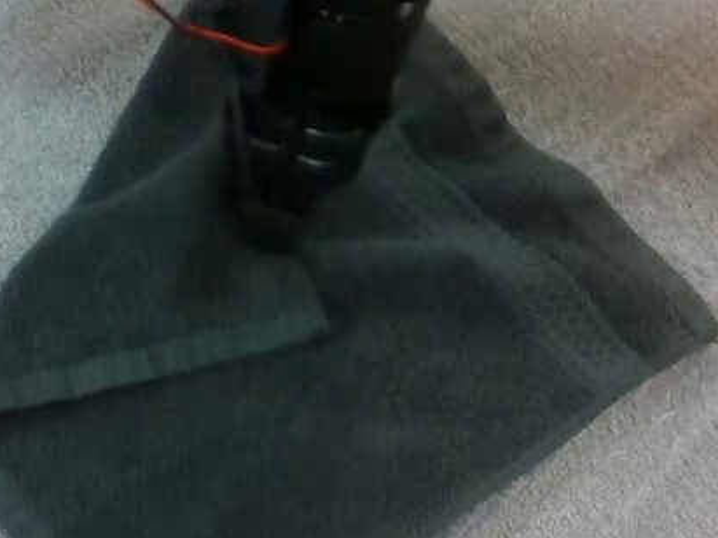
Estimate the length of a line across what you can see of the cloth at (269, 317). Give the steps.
Real size ≈ 27.4 cm
Edges: (0, 522), (514, 132)
Apparent size = √((514 − 0)² + (522 − 132)²) = 645 px
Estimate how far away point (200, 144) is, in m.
0.432
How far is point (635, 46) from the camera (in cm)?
52.6
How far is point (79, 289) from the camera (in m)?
0.403
